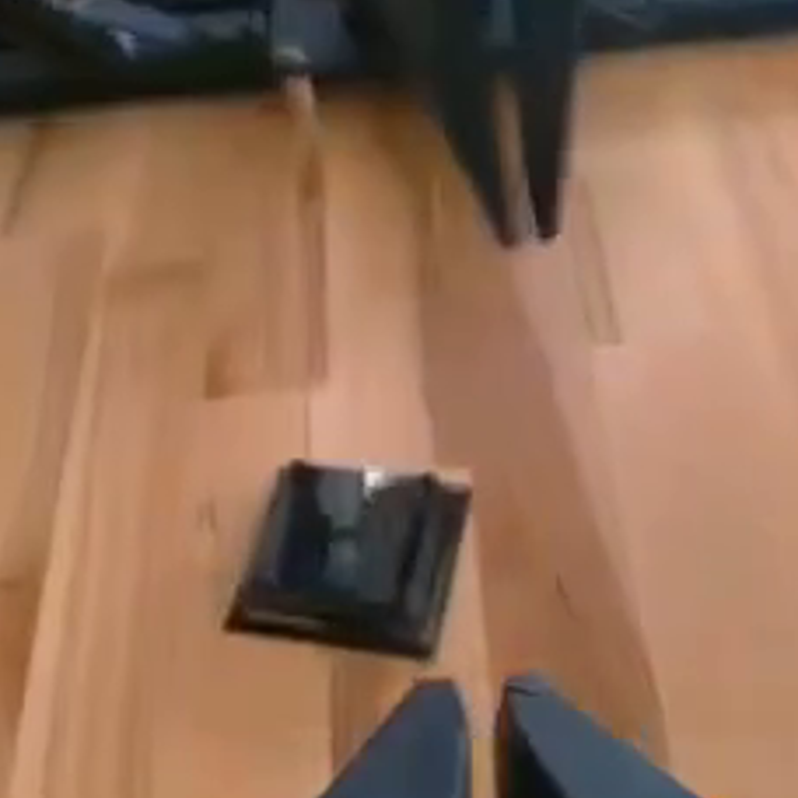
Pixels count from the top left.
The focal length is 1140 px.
### i wonder if the square plate @ column 355, row 554 is wider than 100 mm
No.

